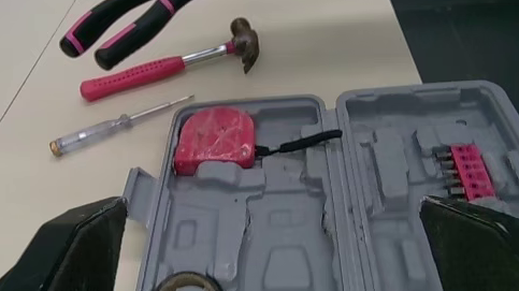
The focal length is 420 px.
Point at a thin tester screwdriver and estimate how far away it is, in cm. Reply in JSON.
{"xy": [66, 144], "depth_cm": 35.3}
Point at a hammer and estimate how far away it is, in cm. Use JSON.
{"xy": [244, 45], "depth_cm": 40.5}
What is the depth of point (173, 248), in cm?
26.9
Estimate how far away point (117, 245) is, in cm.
9.4
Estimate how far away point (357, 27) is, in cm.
42.1
